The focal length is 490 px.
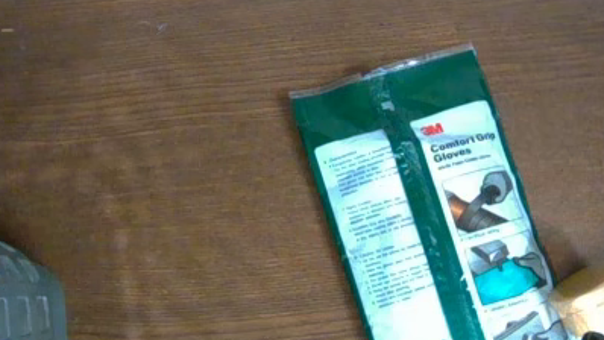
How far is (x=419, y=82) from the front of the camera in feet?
1.191

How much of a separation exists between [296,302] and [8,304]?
0.584 feet

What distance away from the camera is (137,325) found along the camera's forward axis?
1.139ft

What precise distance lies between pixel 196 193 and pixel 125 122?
0.264 feet

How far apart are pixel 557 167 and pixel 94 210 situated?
339mm

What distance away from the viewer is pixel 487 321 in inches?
12.53

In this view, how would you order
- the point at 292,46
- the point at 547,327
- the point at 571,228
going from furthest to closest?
the point at 292,46 > the point at 571,228 > the point at 547,327

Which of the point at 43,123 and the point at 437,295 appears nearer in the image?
the point at 437,295

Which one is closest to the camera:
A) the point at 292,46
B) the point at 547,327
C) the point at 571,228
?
the point at 547,327

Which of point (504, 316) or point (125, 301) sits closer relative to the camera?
point (504, 316)

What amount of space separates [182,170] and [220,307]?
104 mm

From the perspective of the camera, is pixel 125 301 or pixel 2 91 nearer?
pixel 125 301

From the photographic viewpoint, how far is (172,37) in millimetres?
391

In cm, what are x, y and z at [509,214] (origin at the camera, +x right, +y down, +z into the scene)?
(14.0, 3.1, 33.3)

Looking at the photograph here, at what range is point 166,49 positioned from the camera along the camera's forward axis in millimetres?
389

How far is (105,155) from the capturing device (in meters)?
0.375

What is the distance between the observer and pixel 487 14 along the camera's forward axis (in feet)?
1.239

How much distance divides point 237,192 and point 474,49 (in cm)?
20.4

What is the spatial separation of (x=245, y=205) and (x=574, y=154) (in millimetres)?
239

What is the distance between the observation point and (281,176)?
36.2cm

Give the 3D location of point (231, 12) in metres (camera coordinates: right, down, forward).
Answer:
(-0.055, -0.122, 0.392)

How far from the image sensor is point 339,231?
34.0 centimetres

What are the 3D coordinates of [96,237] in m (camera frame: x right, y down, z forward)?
(-0.153, 0.050, 0.362)
